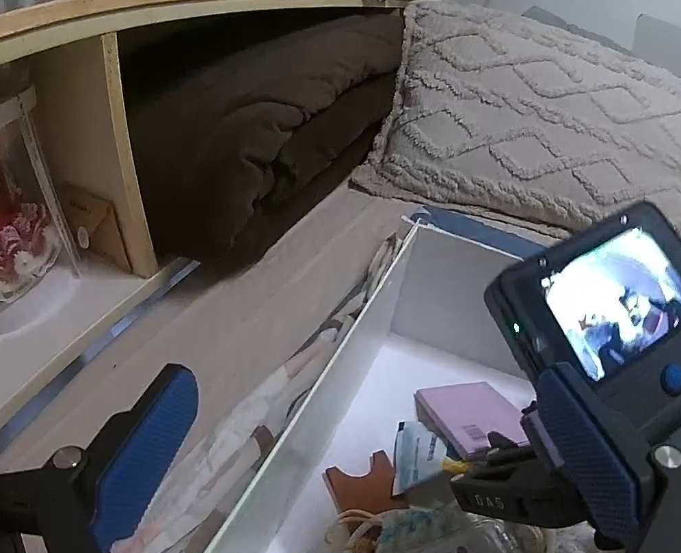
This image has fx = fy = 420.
Camera-wise, point 676,379 or point 474,352, which is closer? Answer in a sentence. Between point 676,379 and point 474,352, the lens is nearest to point 676,379.
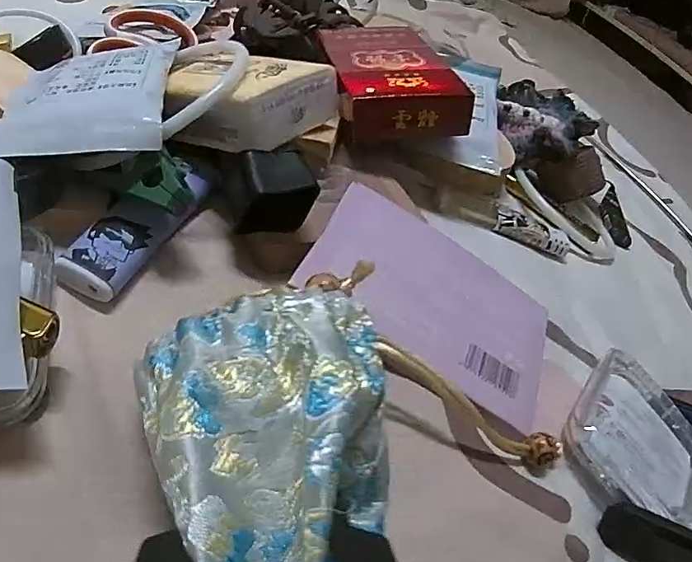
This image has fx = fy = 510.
Camera-wise, point 678,199 or point 135,86, which is closer? Answer in a sentence. Between point 678,199 and point 135,86, the lens is nearest to point 135,86.
